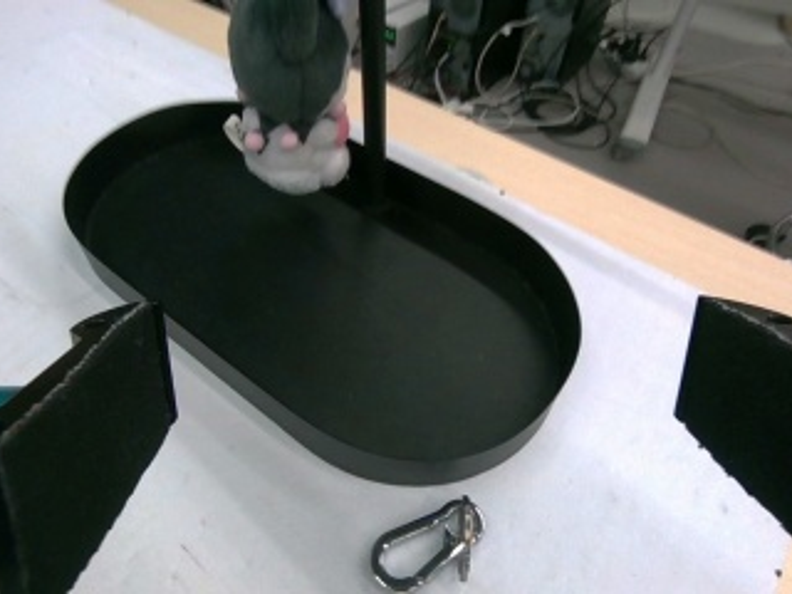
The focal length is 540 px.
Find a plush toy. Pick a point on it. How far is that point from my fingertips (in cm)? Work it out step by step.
Where the fingertips would meet: pixel (408, 327), depth ≈ 11.2 cm
Plush toy: pixel (288, 33), depth ≈ 22.4 cm
Ahead = object depth − fingertip depth = 22.4 − 11.2 = 11.2 cm
Right of the fingertips ≈ -4.1 cm
Down from the fingertips ≈ -11.6 cm
Total distance = √(ahead² + right² + down²) = √(11.2² + (-4.1)² + (-11.6)²) = 16.6 cm
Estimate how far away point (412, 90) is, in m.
1.591
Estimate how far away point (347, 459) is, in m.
0.217
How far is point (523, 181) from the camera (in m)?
0.385
